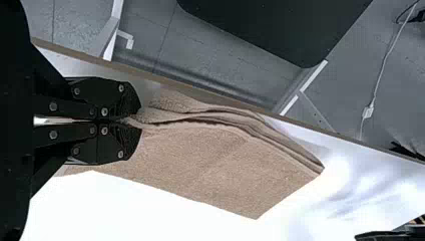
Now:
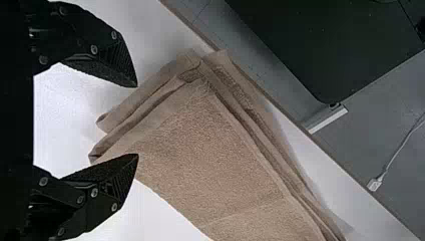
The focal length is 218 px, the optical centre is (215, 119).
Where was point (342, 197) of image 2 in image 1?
[350, 156]
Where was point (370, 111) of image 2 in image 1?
[346, 52]
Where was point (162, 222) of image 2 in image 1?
[228, 218]
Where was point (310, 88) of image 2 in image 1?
[292, 61]
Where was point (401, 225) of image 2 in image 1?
[395, 156]
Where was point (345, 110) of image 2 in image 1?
[325, 62]
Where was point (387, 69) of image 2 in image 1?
[351, 23]
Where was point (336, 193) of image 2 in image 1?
[345, 155]
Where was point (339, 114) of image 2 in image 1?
[321, 66]
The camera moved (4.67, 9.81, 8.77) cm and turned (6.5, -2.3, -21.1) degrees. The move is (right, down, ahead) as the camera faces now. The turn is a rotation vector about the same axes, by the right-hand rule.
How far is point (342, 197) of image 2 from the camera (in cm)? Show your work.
Same point in image 1: (350, 156)
Lens distortion: small
Without the rotation = (350, 156) rotated by (-6.5, 2.3, 21.1) degrees = (339, 234)
Disparity in y = 234 - 197 = 37 px
Pixels from centre = 234 - 119 = 115 px
Depth = (focal length * move down - pixels from centre * move ahead) / disparity = (218 * 9.81 - 115 * 8.77) / 37 = (2138.58 - 1008.55) / 37 = 1130.03 / 37 = 30.5 cm
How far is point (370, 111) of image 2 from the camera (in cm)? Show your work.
Same point in image 1: (346, 52)
Lens distortion: small
Without the rotation = (346, 52) rotated by (-6.5, 2.3, 21.1) degrees = (367, 129)
Disparity in y = 129 - 111 = 18 px
Pixels from centre = 129 - 119 = 10 px
Depth = (focal length * move down - pixels from centre * move ahead) / disparity = (218 * 9.81 - 10 * 8.77) / 18 = (2138.58 - 87.7) / 18 = 2050.88 / 18 = 113.9 cm
